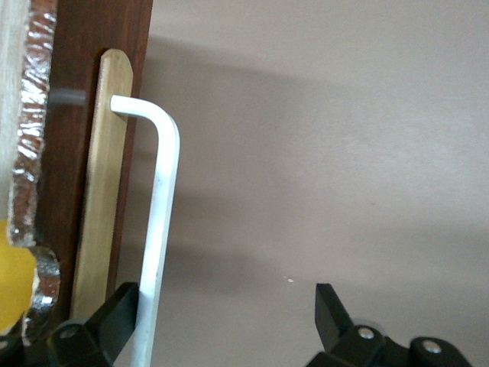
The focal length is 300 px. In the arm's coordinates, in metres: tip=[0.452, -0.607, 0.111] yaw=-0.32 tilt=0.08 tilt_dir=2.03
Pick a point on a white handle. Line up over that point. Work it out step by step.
White handle: pixel (136, 107)
Spot straight below the gripper: (243, 247)
Gap right in the picture ~ -0.036 m
Gap up in the picture ~ 0.100 m
Picture right, in the arm's axes = (cos(yaw), sin(yaw)) = (cos(-0.32), sin(-0.32)) = (0.949, -0.315)
Picture up, in the arm's axes = (-sin(yaw), cos(yaw)) = (0.315, 0.949)
Move = gap right * picture right + gap up * picture up = -0.036 * (0.949, -0.315) + 0.100 * (0.315, 0.949) = (-0.003, 0.106) m
New position = tip + move = (0.452, -0.607) + (-0.003, 0.106) = (0.449, -0.501) m
Length of the move = sqrt((-0.003)**2 + 0.106**2) = 0.106 m
Lined up before the move (within 0.02 m)? 0.106 >= 0.02, so no
